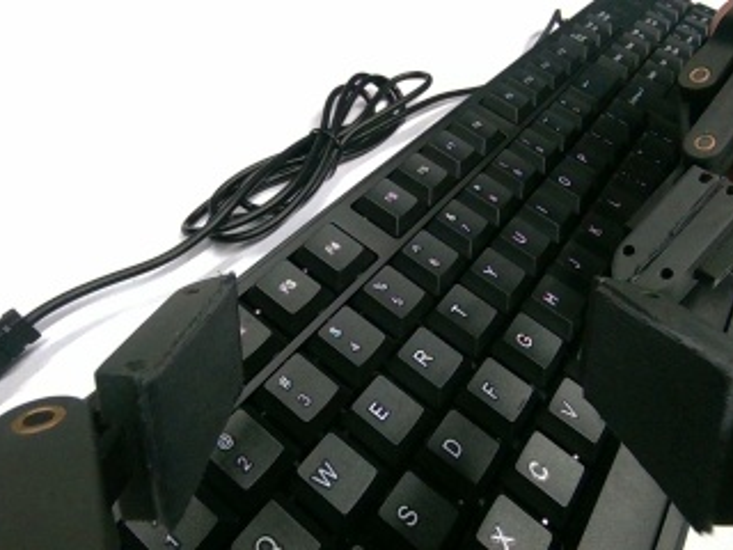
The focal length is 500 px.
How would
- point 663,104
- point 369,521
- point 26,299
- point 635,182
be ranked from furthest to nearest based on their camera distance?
point 663,104
point 635,182
point 26,299
point 369,521

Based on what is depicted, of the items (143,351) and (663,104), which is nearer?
(143,351)

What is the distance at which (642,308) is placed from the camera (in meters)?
0.08

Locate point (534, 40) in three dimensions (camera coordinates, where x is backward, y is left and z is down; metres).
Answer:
(-0.289, -0.099, -0.138)

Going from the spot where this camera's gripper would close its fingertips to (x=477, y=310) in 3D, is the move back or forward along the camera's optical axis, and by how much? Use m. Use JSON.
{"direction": "forward", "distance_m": 0.027}

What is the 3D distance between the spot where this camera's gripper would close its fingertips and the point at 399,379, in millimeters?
26

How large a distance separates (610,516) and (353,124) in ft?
0.53

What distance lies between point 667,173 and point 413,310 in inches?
5.43

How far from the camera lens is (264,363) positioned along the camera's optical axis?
125 millimetres

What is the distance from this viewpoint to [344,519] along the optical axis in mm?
104

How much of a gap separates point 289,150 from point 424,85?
71 mm

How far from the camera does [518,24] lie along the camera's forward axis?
11.80 inches

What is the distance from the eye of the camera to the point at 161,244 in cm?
16.4

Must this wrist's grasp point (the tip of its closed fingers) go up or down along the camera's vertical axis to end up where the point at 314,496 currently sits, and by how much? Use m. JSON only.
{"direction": "down", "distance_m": 0.041}

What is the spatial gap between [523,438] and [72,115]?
7.93 inches

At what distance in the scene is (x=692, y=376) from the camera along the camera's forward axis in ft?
0.22

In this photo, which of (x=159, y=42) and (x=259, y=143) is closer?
(x=259, y=143)

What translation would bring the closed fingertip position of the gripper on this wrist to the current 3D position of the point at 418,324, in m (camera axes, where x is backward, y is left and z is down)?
(-0.027, -0.004, 0.007)

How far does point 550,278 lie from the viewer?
15.1 cm

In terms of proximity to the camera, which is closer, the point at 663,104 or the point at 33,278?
the point at 33,278

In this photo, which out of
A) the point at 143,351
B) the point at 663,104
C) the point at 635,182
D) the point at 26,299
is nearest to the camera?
the point at 143,351

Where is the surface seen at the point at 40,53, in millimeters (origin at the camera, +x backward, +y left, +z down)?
(-217, 144, -98)

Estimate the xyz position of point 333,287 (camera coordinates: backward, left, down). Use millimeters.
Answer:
(-141, 9, 4)

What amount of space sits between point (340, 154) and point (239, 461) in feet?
0.40

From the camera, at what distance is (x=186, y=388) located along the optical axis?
7.1 cm

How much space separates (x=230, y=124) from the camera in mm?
206

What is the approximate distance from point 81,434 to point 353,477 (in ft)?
0.22
